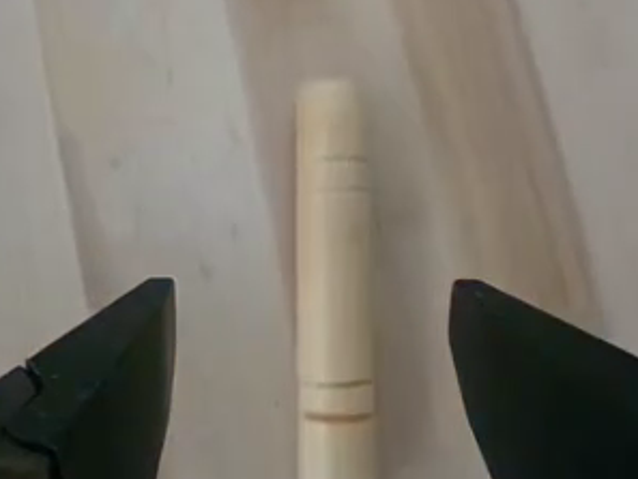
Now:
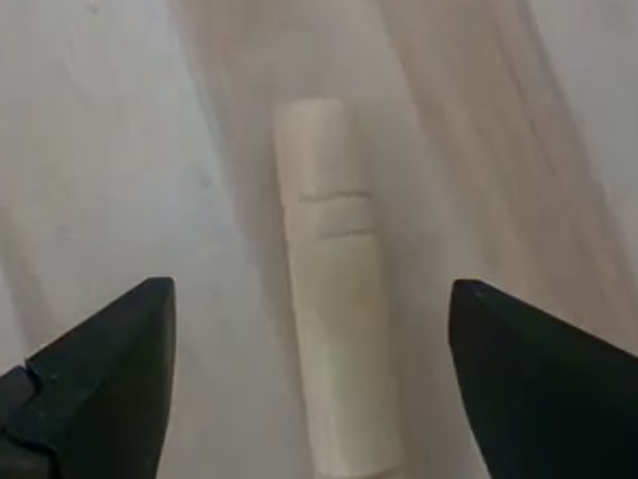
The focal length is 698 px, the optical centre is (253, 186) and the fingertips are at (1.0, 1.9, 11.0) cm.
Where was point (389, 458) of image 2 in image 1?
[362, 371]
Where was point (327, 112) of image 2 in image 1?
[341, 91]
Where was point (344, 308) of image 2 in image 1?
[338, 245]
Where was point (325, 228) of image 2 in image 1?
[329, 184]
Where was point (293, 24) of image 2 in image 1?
[322, 13]
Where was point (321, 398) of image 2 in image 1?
[310, 317]
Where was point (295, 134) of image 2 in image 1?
[313, 107]
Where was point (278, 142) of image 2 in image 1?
[299, 111]
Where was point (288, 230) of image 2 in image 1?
[299, 182]
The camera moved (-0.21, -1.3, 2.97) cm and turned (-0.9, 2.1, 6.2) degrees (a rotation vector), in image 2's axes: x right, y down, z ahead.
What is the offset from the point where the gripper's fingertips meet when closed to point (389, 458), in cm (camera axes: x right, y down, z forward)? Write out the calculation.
Same point in image 1: (362, 371)
Lens distortion: small
Without the rotation = (362, 371) rotated by (0.9, -2.1, -6.2) degrees = (354, 347)
Disparity in y = 347 − 458 = -111 px
Pixels from centre = 347 − 186 = 161 px
Depth = (focal length × move down − pixels from centre × move ahead) / disparity = (698 × (-1.3) − 161 × 2.97) / (-111) = (-907.4 − 478.17) / (-111) = -1385.57 / (-111) = 12.5 cm
Right of the camera = (x − centre x) × depth / focal length = (389 − 253) × 12.5 / 698 = 2.4 cm
Down from the camera = (y − centre y) × depth / focal length = (458 − 186) × 12.5 / 698 = 4.9 cm
Offset = (right, down, depth) − fingertips = (2.4, 4.9, 12.5) − (1.0, 1.9, 11.0) = (1.4, 3.0, 1.5) cm
Between the fingers? no
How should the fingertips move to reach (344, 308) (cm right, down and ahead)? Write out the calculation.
Same point in image 1: (338, 245)
Lens distortion: small
Without the rotation = (338, 245) rotated by (0.9, -2.1, -6.2) degrees = (317, 226)
Disparity in y = 226 − 308 = -82 px
Pixels from centre = 226 − 186 = 40 px
Depth = (focal length × move down − pixels from centre × move ahead) / disparity = (698 × (-1.3) − 40 × 2.97) / (-82) = (-907.4 − 118.8) / (-82) = -1026.2 / (-82) = 12.5 cm
Right of the camera = (x − centre x) × depth / focal length = (344 − 253) × 12.5 / 698 = 1.6 cm
Down from the camera = (y − centre y) × depth / focal length = (308 − 186) × 12.5 / 698 = 2.2 cm
Offset = (right, down, depth) − fingertips = (1.6, 2.2, 12.5) − (1.0, 1.9, 11.0) = (0.6, 0.3, 1.5) cm
Between the fingers? maybe
